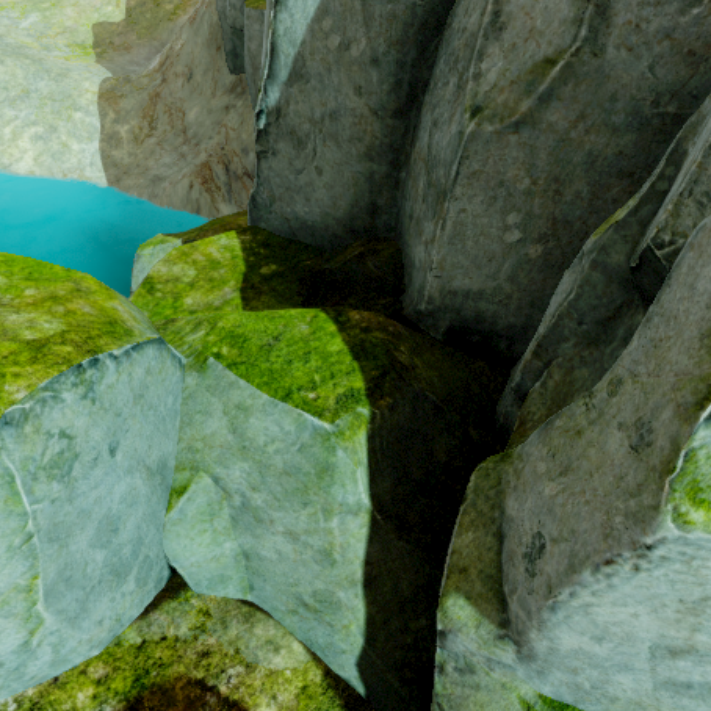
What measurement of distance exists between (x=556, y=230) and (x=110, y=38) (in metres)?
36.9

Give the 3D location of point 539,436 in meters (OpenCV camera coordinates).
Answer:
(1.14, 0.51, 2.99)

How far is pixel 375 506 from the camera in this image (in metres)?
3.95

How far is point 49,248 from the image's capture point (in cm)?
2531

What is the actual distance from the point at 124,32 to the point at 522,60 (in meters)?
36.7

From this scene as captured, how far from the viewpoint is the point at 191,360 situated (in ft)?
14.0

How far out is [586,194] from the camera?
4922mm

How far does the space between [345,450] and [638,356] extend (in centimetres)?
218

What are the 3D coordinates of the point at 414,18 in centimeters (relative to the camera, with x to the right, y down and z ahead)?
(66, -363, 584)

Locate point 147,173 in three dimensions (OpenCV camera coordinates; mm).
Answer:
(-10188, -8857, 26562)

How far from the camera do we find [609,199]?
493 centimetres

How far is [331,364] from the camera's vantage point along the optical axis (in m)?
4.34

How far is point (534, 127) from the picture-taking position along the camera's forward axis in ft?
15.3

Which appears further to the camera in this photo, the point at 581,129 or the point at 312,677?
the point at 581,129

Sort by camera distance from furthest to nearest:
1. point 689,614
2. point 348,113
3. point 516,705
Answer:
point 348,113
point 516,705
point 689,614

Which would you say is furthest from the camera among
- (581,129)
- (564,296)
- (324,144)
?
(324,144)

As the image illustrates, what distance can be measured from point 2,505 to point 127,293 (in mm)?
25244

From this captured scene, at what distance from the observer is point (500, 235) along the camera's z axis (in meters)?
5.29

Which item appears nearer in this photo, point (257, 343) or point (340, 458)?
point (340, 458)

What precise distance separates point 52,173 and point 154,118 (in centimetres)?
567

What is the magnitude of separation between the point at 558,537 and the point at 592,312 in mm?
2105

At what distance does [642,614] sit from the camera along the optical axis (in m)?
2.19

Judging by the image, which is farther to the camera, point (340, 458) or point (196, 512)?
point (196, 512)
